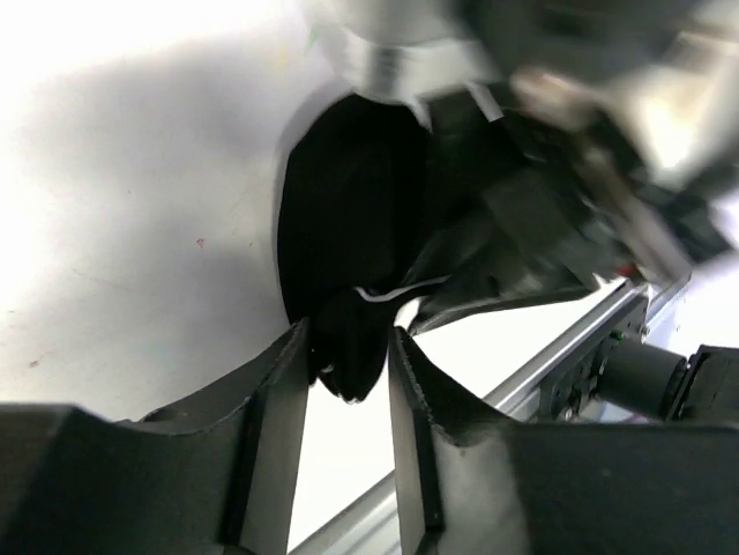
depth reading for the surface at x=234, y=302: 16.0 cm
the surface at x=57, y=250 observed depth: 12.0 cm
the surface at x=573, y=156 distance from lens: 9.3 cm
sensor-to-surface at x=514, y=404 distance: 33.2 cm
